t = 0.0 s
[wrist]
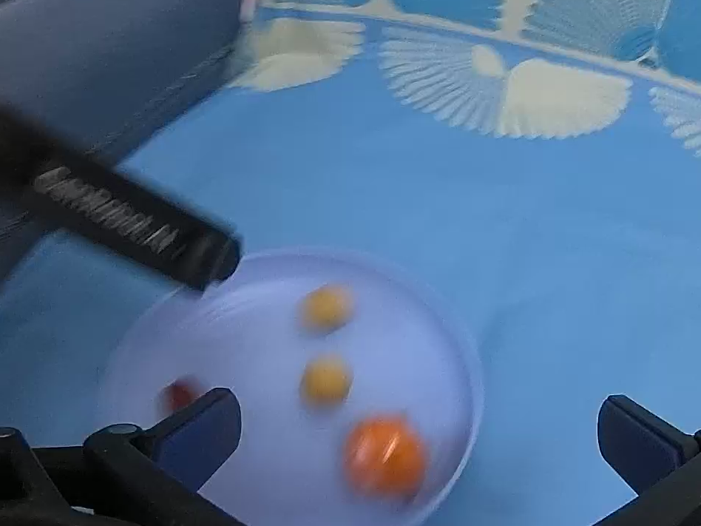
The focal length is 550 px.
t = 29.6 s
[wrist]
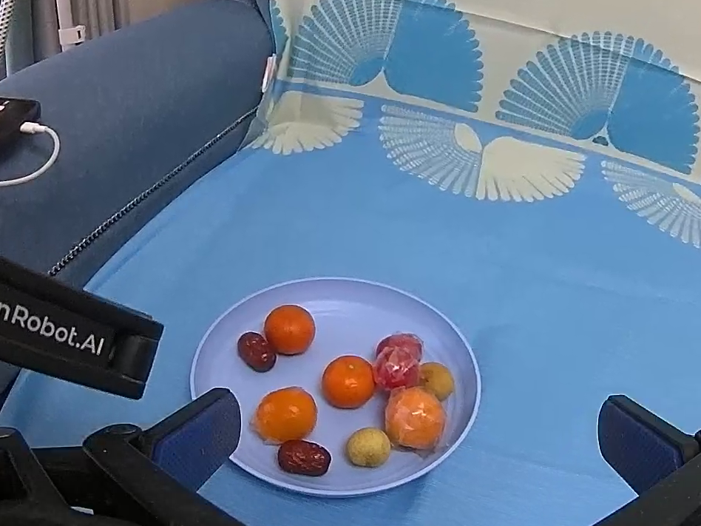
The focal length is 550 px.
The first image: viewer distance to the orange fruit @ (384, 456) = 241 mm.
